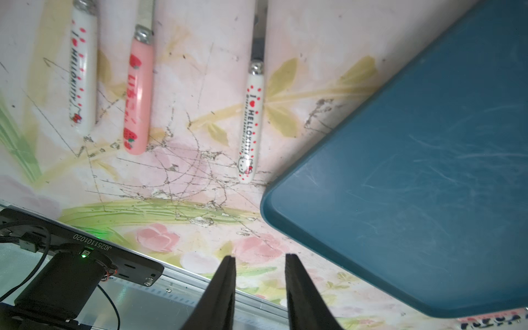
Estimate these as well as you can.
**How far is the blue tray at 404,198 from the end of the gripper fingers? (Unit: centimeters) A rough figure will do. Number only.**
13

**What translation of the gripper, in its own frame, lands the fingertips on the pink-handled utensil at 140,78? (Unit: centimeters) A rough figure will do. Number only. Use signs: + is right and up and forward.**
[-7, 8, 5]

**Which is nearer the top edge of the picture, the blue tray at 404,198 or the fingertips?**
The blue tray at 404,198.

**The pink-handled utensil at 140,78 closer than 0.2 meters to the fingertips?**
Yes.

